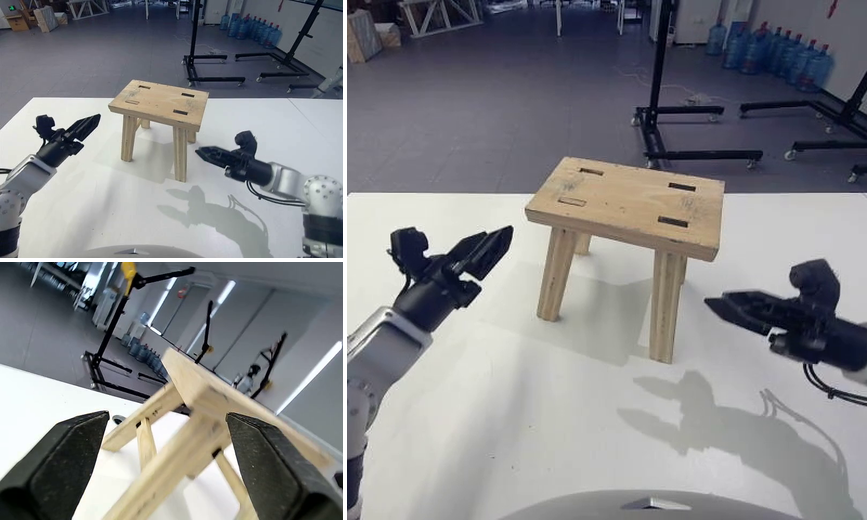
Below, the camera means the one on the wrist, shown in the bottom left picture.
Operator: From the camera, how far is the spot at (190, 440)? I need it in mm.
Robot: approximately 139 mm
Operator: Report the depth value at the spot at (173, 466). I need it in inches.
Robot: approximately 6.4 in
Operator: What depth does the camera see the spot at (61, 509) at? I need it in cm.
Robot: approximately 6.0 cm
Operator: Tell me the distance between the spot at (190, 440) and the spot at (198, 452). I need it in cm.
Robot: approximately 1.9 cm
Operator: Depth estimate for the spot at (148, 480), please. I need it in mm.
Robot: approximately 163 mm
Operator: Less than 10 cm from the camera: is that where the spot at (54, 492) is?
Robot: yes
